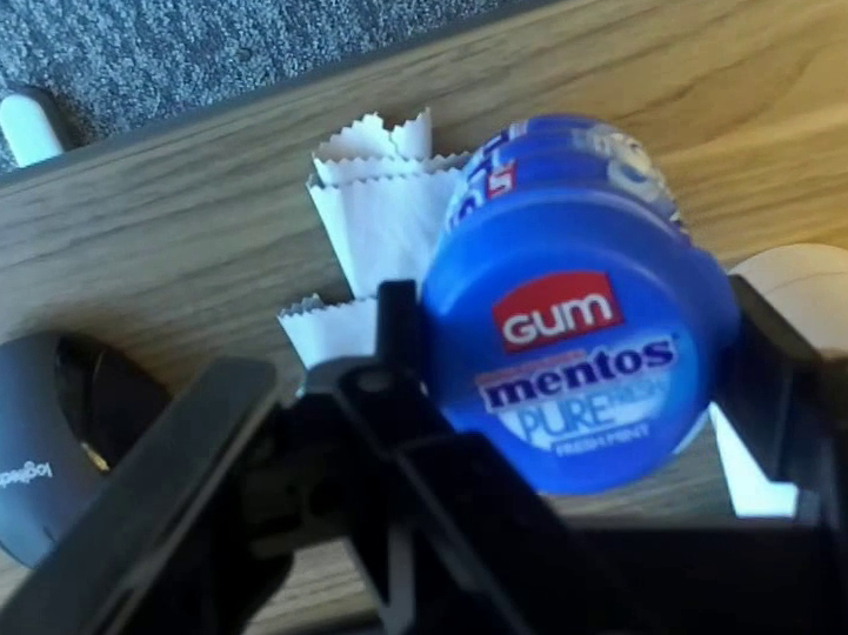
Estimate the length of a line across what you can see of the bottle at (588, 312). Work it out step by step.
Physical size ≈ 5.1 cm
Opposite edges: (434, 255), (720, 362)
Size in the image = √((720 − 434)² + (362 − 255)²) = 305 px
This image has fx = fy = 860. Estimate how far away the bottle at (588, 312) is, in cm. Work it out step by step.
Depth = focal length × physical size ÷ size in the image = 860 × 5.1 ÷ 305 = 14.4 cm
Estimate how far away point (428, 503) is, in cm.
9.1
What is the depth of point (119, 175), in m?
0.25
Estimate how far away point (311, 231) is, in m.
0.26
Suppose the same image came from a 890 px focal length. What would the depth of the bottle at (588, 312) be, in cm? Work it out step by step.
Depth = focal length × physical size ÷ size in the image = 890 × 5.1 ÷ 305 = 14.9 cm
